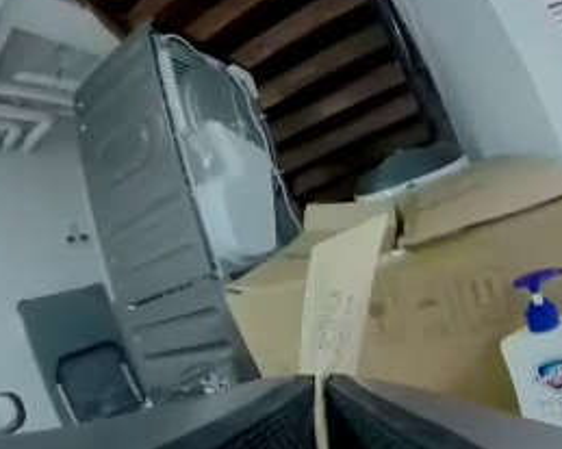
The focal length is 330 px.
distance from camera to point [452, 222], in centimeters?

33.4 centimeters.

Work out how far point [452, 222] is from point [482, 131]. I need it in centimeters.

95.3 centimeters.

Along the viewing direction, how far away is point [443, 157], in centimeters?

112.8 centimeters.

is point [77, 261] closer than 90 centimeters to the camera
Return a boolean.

False

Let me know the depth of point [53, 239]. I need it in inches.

86.2 inches.

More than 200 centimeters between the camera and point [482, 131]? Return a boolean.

False

